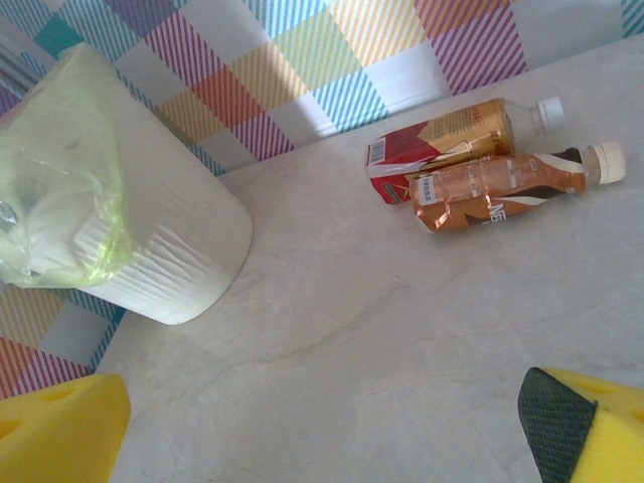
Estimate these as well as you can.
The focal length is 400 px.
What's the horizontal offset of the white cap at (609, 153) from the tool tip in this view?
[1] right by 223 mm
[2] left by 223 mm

1

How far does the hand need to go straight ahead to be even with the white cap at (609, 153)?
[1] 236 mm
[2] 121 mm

1

